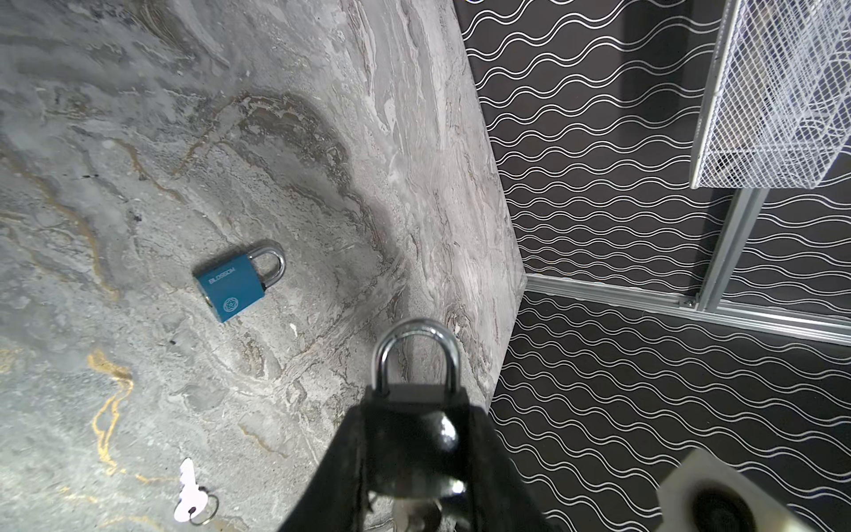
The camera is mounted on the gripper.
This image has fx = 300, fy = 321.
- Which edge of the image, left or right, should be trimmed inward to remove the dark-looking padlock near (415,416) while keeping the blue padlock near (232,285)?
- right
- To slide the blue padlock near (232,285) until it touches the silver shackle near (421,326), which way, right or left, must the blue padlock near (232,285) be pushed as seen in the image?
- right
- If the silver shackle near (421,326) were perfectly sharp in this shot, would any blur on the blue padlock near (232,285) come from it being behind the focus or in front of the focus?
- behind the focus
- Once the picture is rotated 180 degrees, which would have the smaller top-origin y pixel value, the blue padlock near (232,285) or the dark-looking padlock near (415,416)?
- the dark-looking padlock
